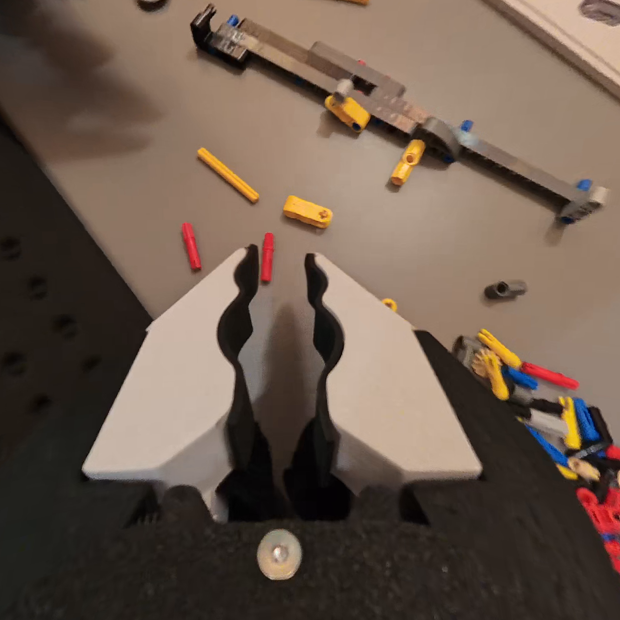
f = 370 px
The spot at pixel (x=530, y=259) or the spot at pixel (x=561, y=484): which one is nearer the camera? The spot at pixel (x=561, y=484) is closest.
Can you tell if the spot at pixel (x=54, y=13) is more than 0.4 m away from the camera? no
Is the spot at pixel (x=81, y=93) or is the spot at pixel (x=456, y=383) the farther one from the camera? The spot at pixel (x=81, y=93) is deeper.
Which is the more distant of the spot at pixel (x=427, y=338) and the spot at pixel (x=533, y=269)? My answer is the spot at pixel (x=533, y=269).
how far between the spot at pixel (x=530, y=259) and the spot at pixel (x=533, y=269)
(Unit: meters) Just about 0.005 m.
